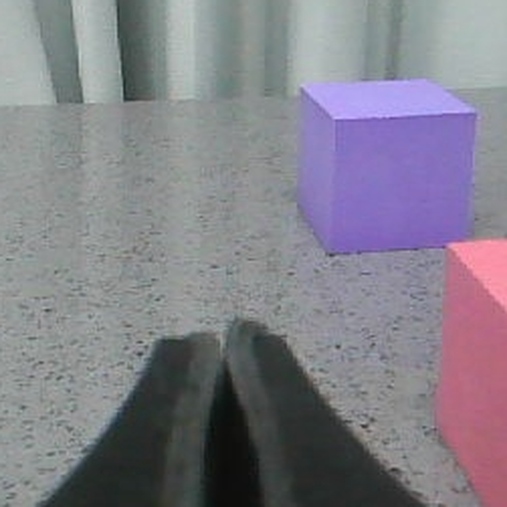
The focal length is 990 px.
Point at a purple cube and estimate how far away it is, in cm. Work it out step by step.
Location: (384, 164)
Edge pixels: (299, 165), (471, 165)
Size in the image = 471 − 299 = 172 px
Actual size ≈ 7.7 cm
Depth = focal length × actual size ÷ size in the image = 990 × 7.7 ÷ 172 = 44.3 cm
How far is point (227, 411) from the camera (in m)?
0.108
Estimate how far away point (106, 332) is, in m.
0.352
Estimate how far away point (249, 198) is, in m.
0.479
